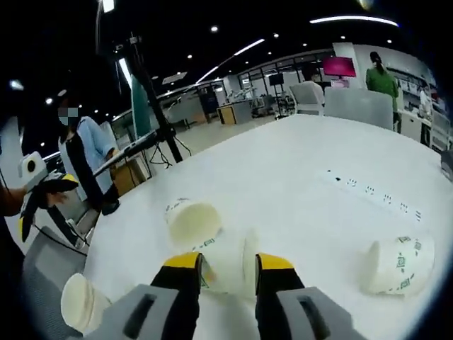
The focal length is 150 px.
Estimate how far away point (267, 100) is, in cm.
499.7
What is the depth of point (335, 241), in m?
0.14
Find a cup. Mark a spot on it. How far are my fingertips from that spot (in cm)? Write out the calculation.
Where the fingertips would meet: pixel (239, 243), depth ≈ 12.8 cm
Cup: pixel (194, 222), depth ≈ 18.6 cm
Ahead = object depth - fingertip depth = 18.6 - 12.8 = 5.8 cm
Right of the fingertips ≈ -5.4 cm
Down from the fingertips ≈ -0.4 cm
Total distance = √(ahead² + right² + down²) = √(5.8² + (-5.4)² + (-0.4)²) = 7.9 cm
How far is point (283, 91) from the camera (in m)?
4.58
